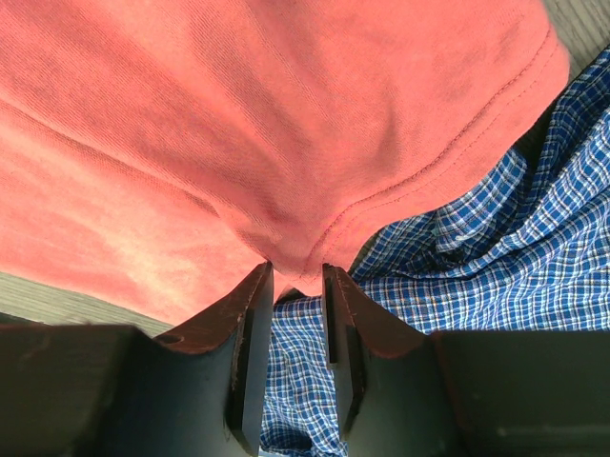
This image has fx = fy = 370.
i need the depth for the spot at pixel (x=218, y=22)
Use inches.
4.3 in
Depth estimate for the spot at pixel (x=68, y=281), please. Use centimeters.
17.9 cm
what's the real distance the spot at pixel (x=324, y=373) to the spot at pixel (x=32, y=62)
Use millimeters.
191 mm
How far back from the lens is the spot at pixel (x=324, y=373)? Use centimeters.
21.3 cm
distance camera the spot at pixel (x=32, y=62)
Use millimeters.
109 mm
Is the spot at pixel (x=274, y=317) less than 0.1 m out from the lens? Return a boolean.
False
